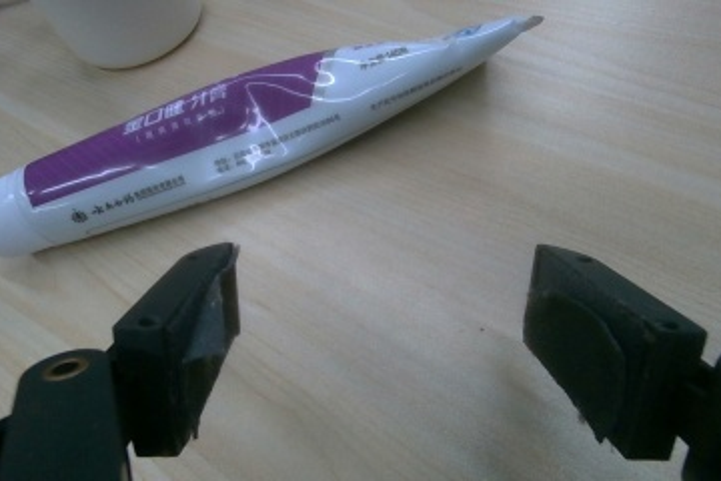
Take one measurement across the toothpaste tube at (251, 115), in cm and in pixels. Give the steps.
True size ≈ 3.5 cm
Edges: (237, 77), (274, 175)
Size in pixels = √((274 - 237)² + (175 - 77)²) = 105 px
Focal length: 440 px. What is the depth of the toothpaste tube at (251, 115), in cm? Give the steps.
Distance from the camera = focal length · true size / size in pixels = 440 · 3.5 / 105 = 14.7 cm
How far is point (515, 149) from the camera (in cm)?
15.2
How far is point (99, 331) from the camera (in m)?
0.143
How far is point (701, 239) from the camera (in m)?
0.126
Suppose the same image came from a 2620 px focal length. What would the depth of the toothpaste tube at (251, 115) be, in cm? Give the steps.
Distance from the camera = focal length · true size / size in pixels = 2620 · 3.5 / 105 = 87.3 cm
